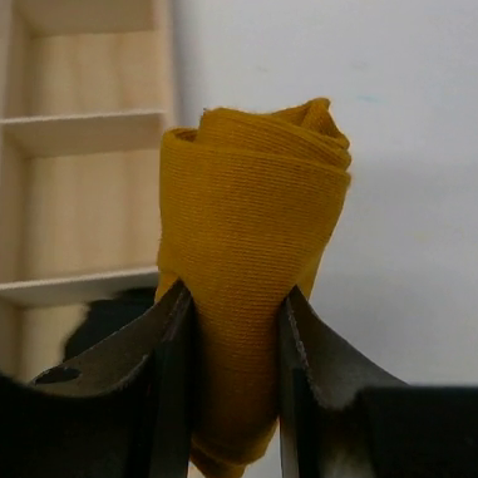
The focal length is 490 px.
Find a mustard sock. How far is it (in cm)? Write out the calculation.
Position in the image: (254, 185)
Opposite edges: (247, 463), (257, 114)
Size in pixels = √((257 − 247)² + (463 − 114)²) = 349 px
Actual size ≈ 9.0 cm
Distance from the camera = focal length × actual size / size in pixels = 490 × 9.0 / 349 = 12.6 cm
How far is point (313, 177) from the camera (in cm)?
12.4
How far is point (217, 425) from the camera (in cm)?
12.6
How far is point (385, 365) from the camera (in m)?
0.326
